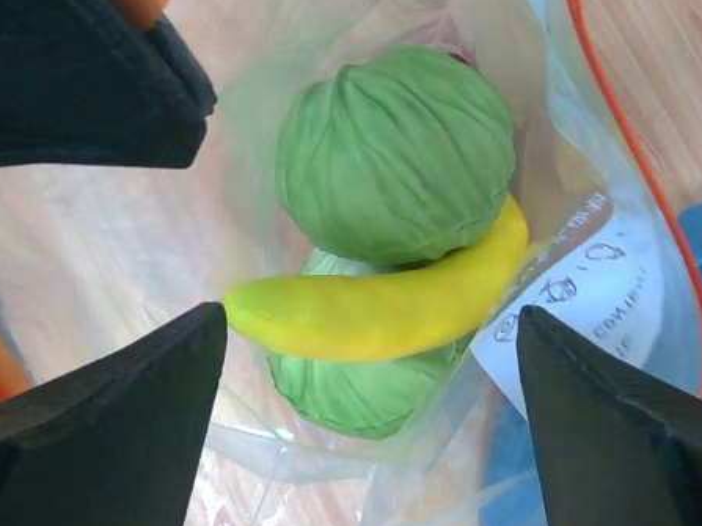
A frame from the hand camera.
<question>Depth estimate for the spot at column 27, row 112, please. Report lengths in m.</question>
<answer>About 0.102 metres from the camera.</answer>
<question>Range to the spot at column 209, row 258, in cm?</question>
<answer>Close to 36.6 centimetres.</answer>
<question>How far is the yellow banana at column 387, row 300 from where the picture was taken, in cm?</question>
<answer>Maybe 22.0 centimetres.</answer>
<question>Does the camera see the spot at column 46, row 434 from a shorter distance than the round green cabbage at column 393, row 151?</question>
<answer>yes</answer>
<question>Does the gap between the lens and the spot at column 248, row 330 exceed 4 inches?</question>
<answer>yes</answer>
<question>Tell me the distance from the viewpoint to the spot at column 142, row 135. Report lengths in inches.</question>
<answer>Somewhere near 4.5 inches.</answer>
